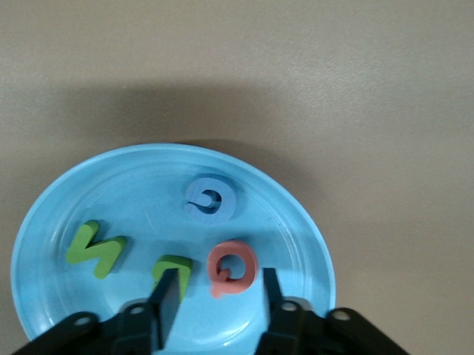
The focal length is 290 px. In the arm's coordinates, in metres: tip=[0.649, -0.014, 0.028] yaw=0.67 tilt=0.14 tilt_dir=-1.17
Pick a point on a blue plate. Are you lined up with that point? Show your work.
Blue plate: pixel (129, 188)
Spot straight below the gripper: (222, 264)
Gap right in the image ≈ -0.057 m
Gap up in the image ≈ 0.049 m
Image right, in the arm's axes = (cos(yaw), sin(yaw)) = (cos(0.67), sin(0.67)) = (0.784, 0.621)
Image up, in the arm's axes = (-sin(yaw), cos(yaw)) = (-0.621, 0.784)
Move = gap right · image right + gap up · image up = -0.057 · (0.784, 0.621) + 0.049 · (-0.621, 0.784) = (-0.075, 0.003) m
Goal = tip + move = (0.649, -0.014) + (-0.075, 0.003) = (0.574, -0.011) m
Length of the move = √((-0.075)² + 0.003²) = 0.075 m
Lined up (within 0.02 m)? 0.075 ≥ 0.02, so no
